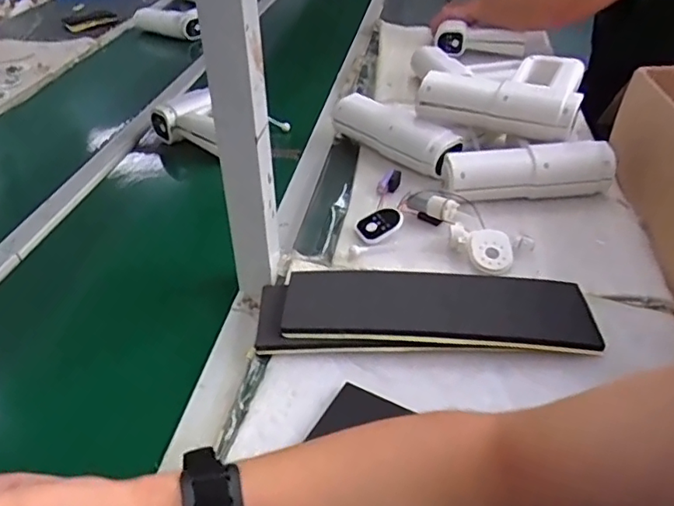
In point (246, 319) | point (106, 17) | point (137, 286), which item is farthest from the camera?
point (106, 17)

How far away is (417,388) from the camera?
1.751ft

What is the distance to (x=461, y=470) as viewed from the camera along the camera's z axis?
1.225 ft

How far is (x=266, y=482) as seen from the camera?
1.204 ft

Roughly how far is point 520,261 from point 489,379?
0.180 m

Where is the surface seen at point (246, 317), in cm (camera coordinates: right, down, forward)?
(-9.8, 6.9, 60.9)

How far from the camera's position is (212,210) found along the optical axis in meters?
0.623

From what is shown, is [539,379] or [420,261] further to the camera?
[420,261]

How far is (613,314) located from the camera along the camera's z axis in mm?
582

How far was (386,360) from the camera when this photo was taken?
0.545 metres

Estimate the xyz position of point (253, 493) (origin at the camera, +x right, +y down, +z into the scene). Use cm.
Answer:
(-5.4, 15.5, 36.4)

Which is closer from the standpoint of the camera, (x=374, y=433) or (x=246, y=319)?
(x=374, y=433)

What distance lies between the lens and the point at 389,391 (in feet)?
1.739

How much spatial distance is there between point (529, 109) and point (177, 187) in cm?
50.0

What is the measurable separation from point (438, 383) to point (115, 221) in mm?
403

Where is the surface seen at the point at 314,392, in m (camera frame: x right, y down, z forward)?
(-0.021, 0.128, 0.522)

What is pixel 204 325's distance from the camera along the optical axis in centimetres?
67.7

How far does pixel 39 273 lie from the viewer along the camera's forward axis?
0.653 metres

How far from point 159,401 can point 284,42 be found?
2.894 ft

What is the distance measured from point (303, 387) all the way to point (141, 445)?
0.289 meters

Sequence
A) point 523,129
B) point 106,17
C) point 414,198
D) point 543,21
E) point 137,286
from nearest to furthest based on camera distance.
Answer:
point 137,286, point 414,198, point 523,129, point 543,21, point 106,17

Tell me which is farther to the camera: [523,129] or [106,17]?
[106,17]

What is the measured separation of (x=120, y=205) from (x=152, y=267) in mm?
82
